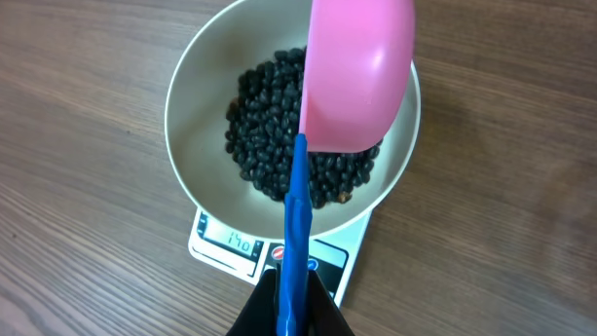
**What's the depth of the point at (380, 265) in this frame?**
around 27.7 cm

**Distance of the point at (475, 96) from the lens?**
around 27.0 cm

**If I'm looking through this camera, how far away is the point at (161, 246)?**
around 32.8 cm

